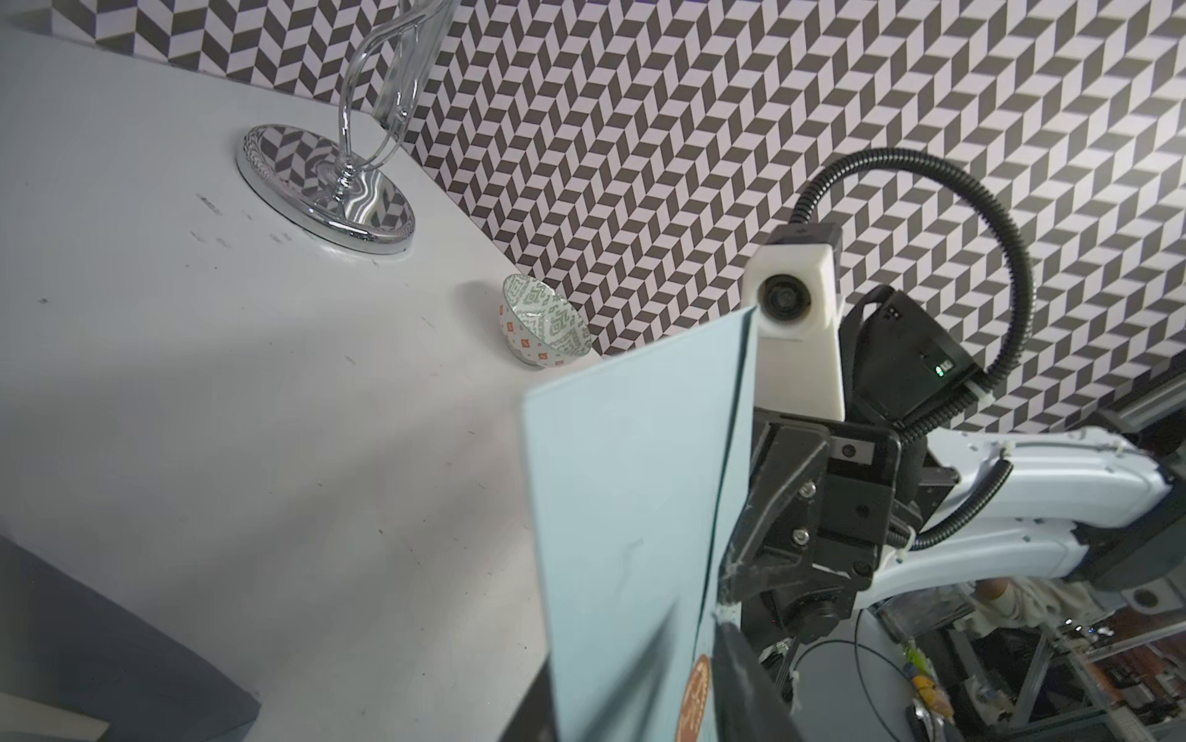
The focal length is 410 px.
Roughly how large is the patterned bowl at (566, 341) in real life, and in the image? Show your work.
Actual span ≈ 11.4 cm
Edges: (507, 277), (567, 362)
Span in pixels = √((567 - 507)² + (362 - 277)²) = 104 px
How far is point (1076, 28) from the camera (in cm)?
43.6
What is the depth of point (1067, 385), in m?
0.56
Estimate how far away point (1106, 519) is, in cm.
31.5
